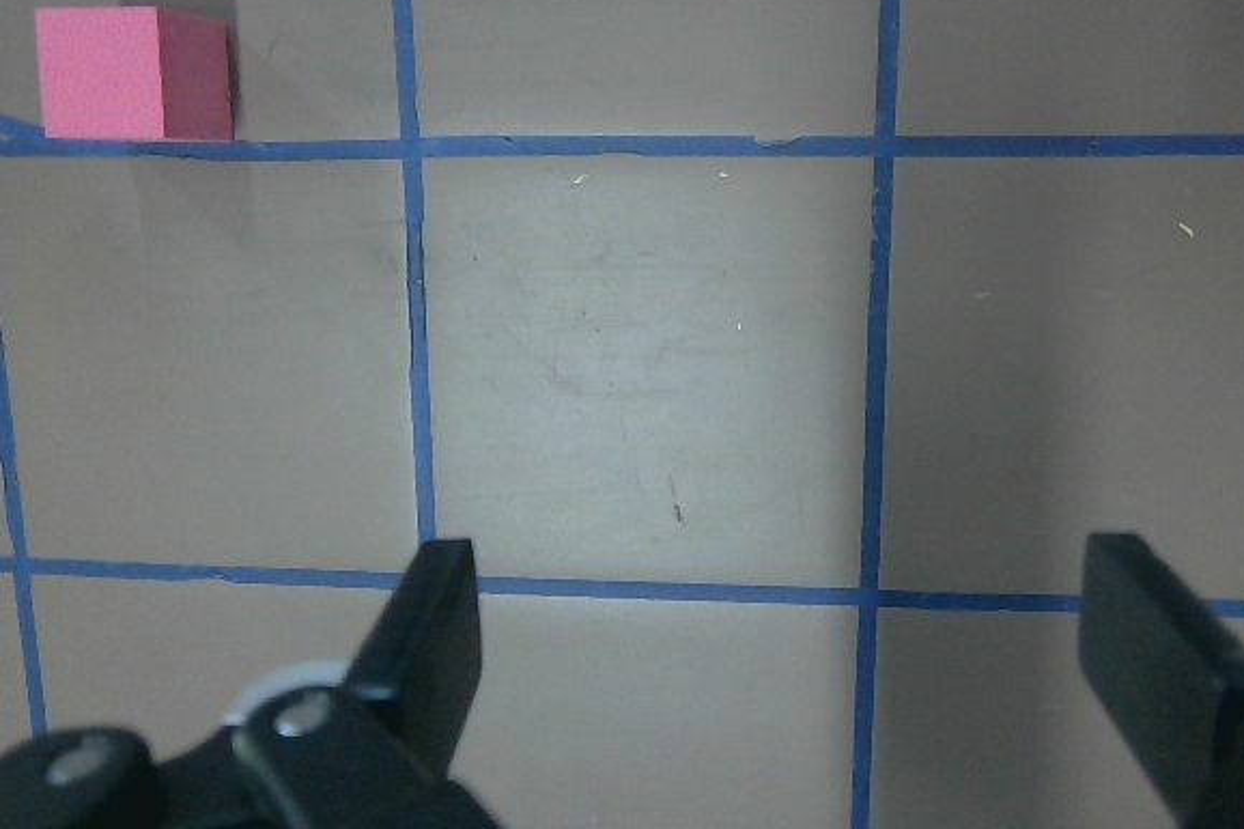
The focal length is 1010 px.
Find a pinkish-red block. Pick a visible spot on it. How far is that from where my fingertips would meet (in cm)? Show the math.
Where the fingertips would meet: at (778, 553), depth ≈ 15.9 cm
Pinkish-red block: at (125, 74), depth ≈ 46.1 cm
Ahead = object depth − fingertip depth = 46.1 − 15.9 = 30.2 cm
Right of the fingertips ≈ -27.8 cm
Down from the fingertips ≈ -14.6 cm
Distance = √(ahead² + right² + down²) = √(30.2² + (-27.8)² + (-14.6)²) = 43.6 cm
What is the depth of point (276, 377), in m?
0.544
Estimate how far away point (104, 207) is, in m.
0.535
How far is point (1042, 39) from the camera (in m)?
0.484
